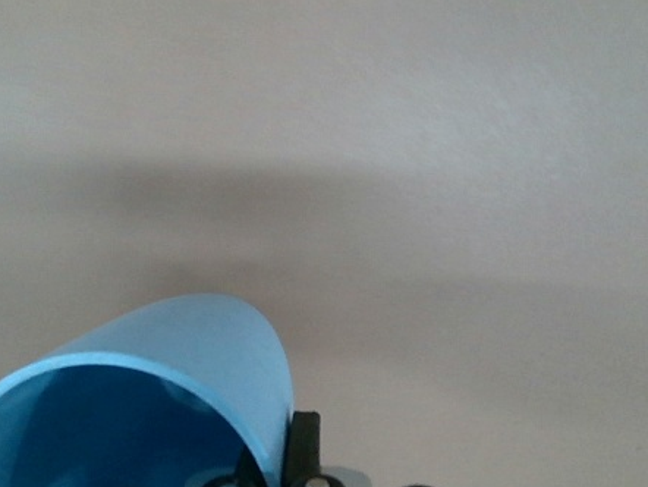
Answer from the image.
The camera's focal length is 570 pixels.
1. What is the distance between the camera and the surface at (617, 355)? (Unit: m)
0.331 m.
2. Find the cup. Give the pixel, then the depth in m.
(131, 409), 0.200 m
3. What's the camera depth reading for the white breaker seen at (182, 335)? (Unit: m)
White breaker not visible.
